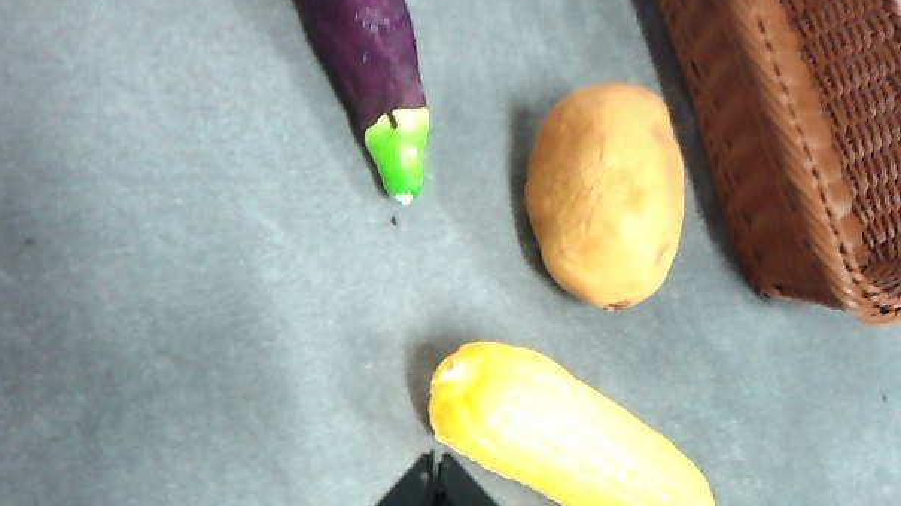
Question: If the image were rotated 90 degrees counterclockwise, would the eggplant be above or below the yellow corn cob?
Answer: Below.

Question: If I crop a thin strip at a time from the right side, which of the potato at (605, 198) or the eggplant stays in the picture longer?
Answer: The eggplant.

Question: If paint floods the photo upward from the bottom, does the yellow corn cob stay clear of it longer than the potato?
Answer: No.

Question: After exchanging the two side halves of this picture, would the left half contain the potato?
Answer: Yes.

